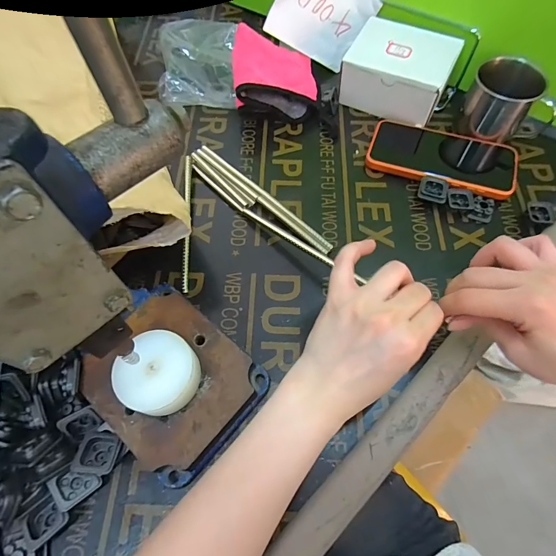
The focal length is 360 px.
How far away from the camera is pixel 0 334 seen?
126 mm

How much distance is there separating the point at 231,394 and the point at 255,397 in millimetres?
27

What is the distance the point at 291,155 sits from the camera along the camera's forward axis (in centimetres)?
43.8

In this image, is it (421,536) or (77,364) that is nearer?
(77,364)

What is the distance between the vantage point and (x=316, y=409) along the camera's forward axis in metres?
0.245

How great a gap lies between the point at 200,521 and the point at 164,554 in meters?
0.025

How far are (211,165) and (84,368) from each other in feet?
0.829

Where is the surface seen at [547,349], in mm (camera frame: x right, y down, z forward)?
(177, 47, 236)

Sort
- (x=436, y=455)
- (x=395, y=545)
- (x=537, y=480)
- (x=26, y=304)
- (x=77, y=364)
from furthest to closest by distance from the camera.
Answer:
(x=537, y=480) → (x=436, y=455) → (x=395, y=545) → (x=77, y=364) → (x=26, y=304)

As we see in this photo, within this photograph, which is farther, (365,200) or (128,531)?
(365,200)

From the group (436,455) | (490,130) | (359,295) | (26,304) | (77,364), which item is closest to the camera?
(26,304)

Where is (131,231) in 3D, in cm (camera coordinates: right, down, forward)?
(-13.7, -4.3, 33.7)

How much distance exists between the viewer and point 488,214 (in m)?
0.386

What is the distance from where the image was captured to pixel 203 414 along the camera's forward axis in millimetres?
279

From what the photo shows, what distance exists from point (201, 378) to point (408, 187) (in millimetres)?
310

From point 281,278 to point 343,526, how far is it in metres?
0.214

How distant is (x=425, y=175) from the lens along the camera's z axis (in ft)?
1.328

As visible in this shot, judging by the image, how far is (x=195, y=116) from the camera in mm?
460

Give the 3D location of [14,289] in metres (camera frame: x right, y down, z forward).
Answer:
(-0.088, 0.004, 0.119)

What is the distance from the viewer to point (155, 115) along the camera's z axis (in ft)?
0.496

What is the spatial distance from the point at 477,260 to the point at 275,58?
0.349 metres

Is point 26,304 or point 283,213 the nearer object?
point 26,304

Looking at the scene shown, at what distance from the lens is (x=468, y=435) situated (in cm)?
75.3
